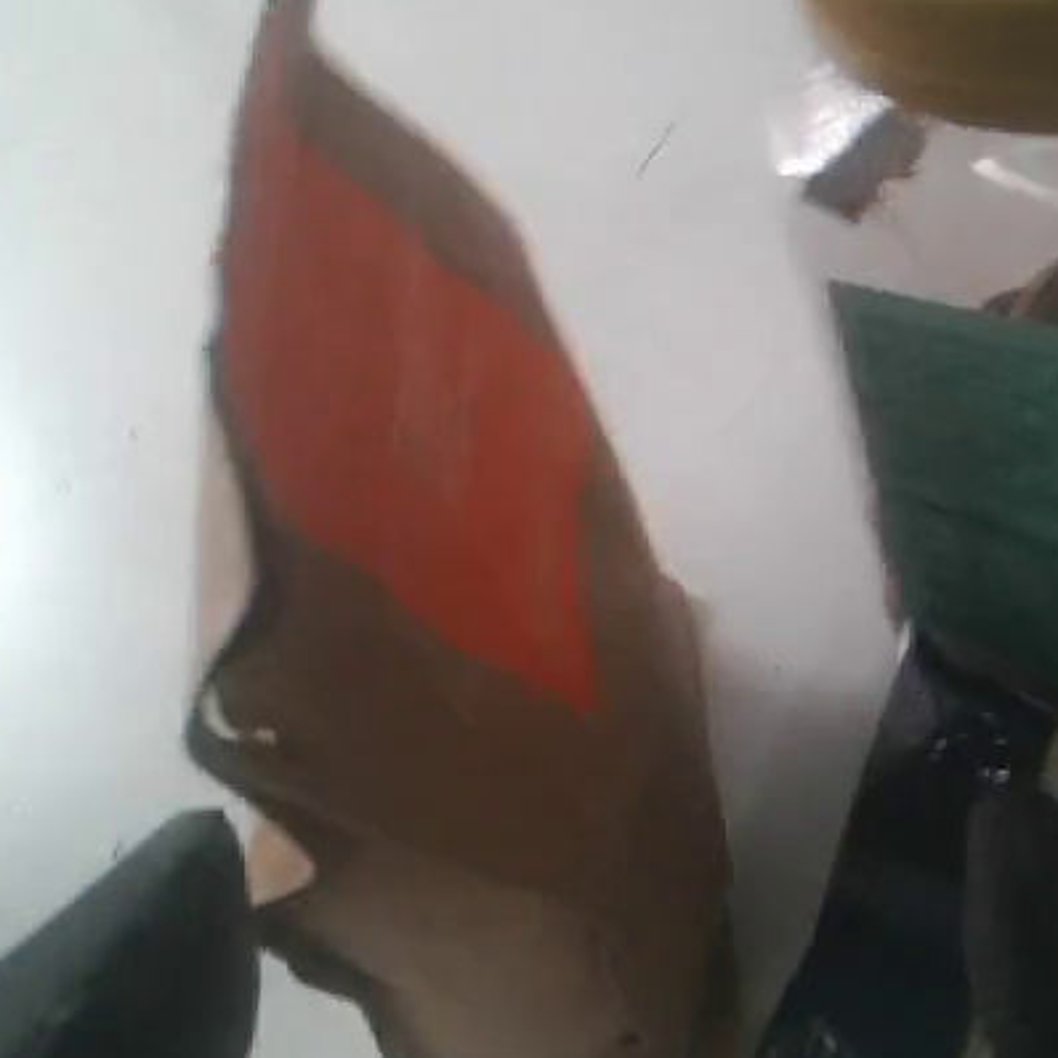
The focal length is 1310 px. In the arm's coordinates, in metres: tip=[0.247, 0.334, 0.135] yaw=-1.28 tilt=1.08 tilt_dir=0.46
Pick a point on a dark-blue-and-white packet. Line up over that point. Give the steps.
Dark-blue-and-white packet: at (878, 979)
Where the gripper would land: below the image
Error right in the image ≈ 0.019 m
Error up in the image ≈ 0.034 m
Image right, in the arm's axes = (cos(yaw), sin(yaw)) = (cos(-1.28), sin(-1.28)) = (0.287, -0.958)
Image up, in the arm's axes = (-sin(yaw), cos(yaw)) = (0.958, 0.287)
Move = error right * image right + error up * image up = 0.019 * (0.287, -0.958) + 0.034 * (0.958, 0.287) = (0.038, -0.008) m
Goal = tip + move = (0.247, 0.334) + (0.038, -0.008) = (0.285, 0.326) m
Length of the move = sqrt(0.038^2 + (-0.008)^2) = 0.039 m
Already lined up (within 0.02 m)? 0.039 >= 0.02, so no
